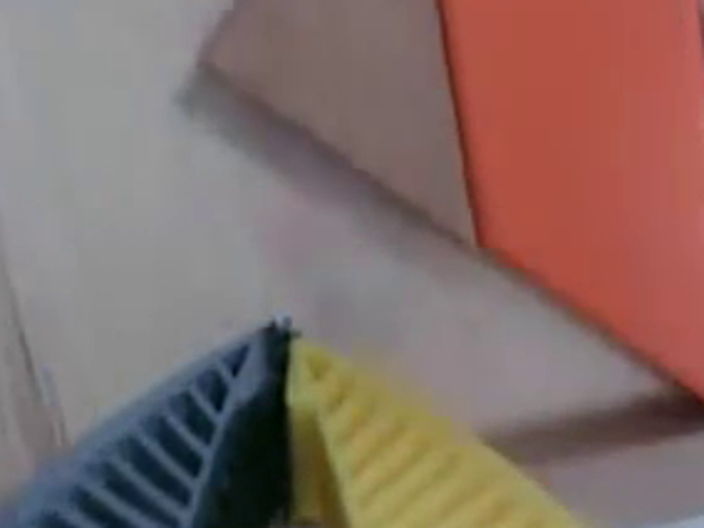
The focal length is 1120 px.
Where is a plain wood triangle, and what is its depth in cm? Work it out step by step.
Position in the image: (328, 38)
Endpoints: (211, 38), (434, 3)
Apparent size = sqrt((434 - 211)^2 + (38 - 3)^2) = 226 px
Physical size ≈ 2.4 cm
Depth = focal length * physical size / apparent size = 1120 * 2.4 / 226 = 11.9 cm
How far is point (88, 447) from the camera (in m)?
0.103
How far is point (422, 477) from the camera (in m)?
0.100
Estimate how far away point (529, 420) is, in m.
0.125
